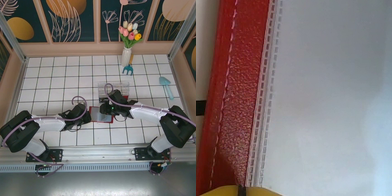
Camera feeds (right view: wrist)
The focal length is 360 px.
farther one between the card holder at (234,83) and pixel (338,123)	Pixel (338,123).
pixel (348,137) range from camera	11.7 centimetres.
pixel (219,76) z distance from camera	8.9 centimetres.
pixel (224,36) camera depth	8.9 centimetres.
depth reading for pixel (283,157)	10.3 centimetres.
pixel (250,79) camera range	9.4 centimetres.
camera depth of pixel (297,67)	10.3 centimetres.
